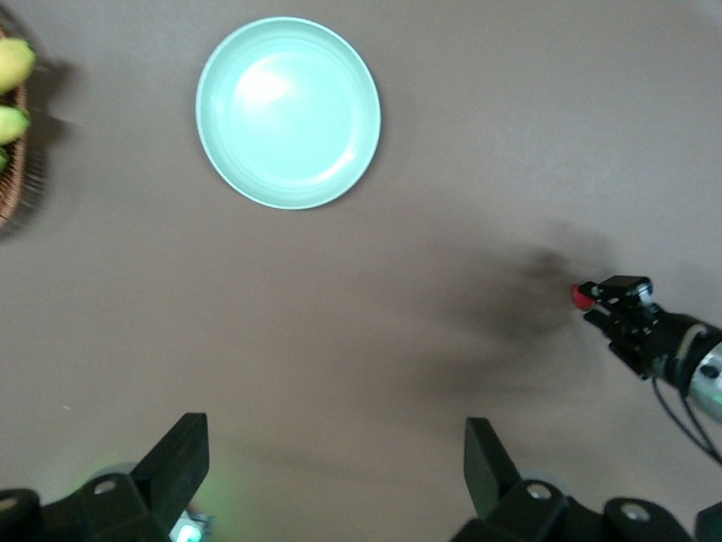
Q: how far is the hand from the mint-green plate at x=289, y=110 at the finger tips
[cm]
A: 42.0
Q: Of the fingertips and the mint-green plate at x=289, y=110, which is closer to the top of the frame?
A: the mint-green plate at x=289, y=110
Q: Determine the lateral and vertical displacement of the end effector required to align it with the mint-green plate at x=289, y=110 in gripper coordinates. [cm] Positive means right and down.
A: -7.6, -22.0
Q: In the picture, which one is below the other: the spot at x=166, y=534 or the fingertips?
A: the spot at x=166, y=534
